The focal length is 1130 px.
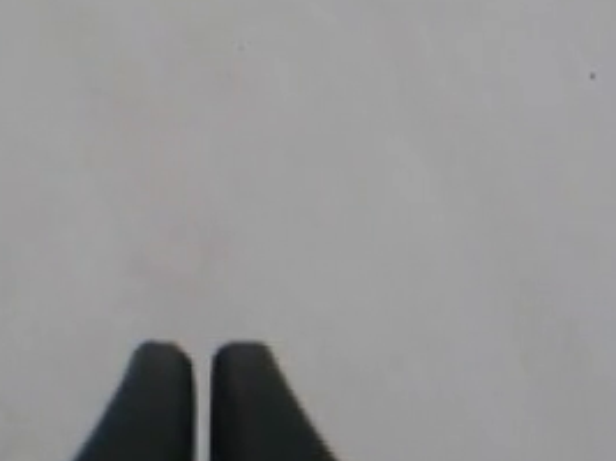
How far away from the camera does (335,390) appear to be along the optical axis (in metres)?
0.337

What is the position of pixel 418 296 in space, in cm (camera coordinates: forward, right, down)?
(34.5, 3.3, 1.9)

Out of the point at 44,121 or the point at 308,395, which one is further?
the point at 308,395

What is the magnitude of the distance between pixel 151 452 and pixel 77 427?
232mm

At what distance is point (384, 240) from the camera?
0.342 m

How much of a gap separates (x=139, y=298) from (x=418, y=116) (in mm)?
100

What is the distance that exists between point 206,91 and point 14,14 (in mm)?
59

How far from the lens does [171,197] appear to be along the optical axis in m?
0.324

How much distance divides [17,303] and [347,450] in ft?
0.341

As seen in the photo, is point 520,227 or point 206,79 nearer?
point 206,79

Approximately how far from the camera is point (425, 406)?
345mm

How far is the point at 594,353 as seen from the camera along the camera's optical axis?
0.361m

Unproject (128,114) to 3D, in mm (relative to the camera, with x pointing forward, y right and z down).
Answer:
(321, -51, -33)

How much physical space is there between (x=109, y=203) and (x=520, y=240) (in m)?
0.126

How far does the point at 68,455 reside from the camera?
0.316 meters

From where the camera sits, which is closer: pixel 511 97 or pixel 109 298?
pixel 109 298

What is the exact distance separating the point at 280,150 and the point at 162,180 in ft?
0.119

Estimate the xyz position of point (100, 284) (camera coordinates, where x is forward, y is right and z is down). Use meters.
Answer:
(0.318, -0.058, 0.015)

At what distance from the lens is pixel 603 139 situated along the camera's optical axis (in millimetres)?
363

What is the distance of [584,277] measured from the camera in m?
0.360

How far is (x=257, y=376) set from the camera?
11.0 cm
